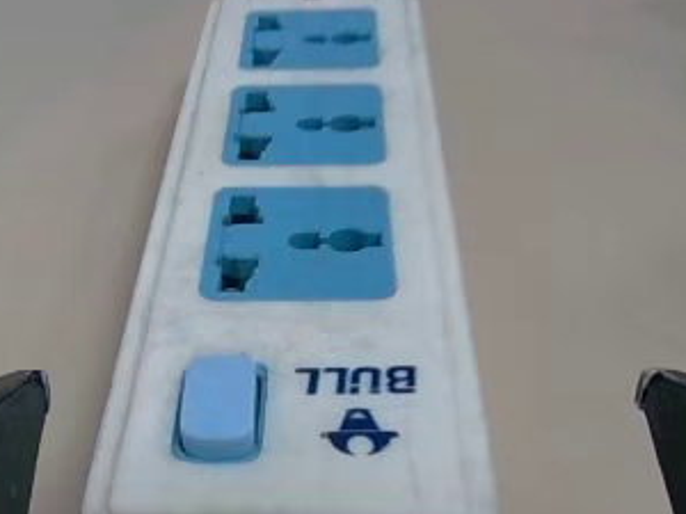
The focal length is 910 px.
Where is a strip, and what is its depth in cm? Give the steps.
Pixel: (305, 334)
Endpoints: (130, 307), (468, 317)
Size in the image = sqrt((468 - 130)^2 + (317 - 307)^2) = 338 px
Real size: about 5.5 cm
Depth = focal length * real size / size in the image = 910 * 5.5 / 338 = 14.8 cm
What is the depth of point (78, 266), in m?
0.22
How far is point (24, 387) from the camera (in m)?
0.10
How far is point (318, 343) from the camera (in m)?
0.14
